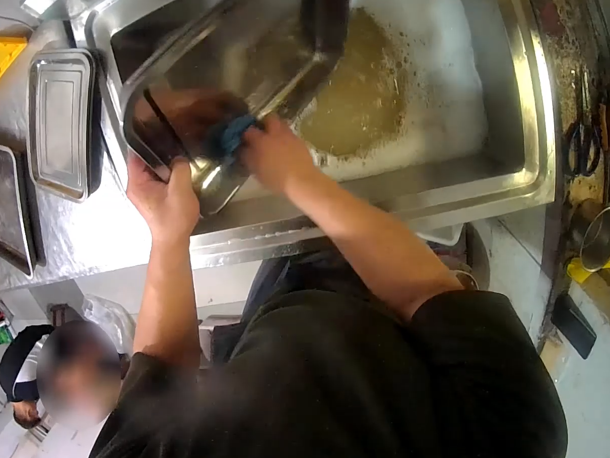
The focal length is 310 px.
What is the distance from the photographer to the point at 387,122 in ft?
1.931

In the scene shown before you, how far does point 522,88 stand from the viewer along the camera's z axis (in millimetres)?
378

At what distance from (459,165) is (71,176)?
83.0 centimetres

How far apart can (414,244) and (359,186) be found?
0.306m

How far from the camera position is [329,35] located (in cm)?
46.4

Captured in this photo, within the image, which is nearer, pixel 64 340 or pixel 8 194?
pixel 8 194

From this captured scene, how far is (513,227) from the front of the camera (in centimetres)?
79.1

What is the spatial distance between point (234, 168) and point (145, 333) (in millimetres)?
268

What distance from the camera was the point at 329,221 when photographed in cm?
38.1

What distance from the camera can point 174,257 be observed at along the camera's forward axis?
32.0 cm

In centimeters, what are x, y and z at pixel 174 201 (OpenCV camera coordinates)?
(-13.1, -2.8, 29.5)

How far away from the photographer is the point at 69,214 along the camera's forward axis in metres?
0.556

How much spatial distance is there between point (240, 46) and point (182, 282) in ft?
1.978

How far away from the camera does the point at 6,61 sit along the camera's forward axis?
1.252 ft

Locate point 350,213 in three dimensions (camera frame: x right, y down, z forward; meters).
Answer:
(0.055, -0.018, 0.369)

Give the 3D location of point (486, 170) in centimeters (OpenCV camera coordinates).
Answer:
(43.0, -12.9, 62.8)

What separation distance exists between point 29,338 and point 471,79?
2556 millimetres

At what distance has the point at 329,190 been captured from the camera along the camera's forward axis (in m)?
0.384

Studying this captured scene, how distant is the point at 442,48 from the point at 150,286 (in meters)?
0.658
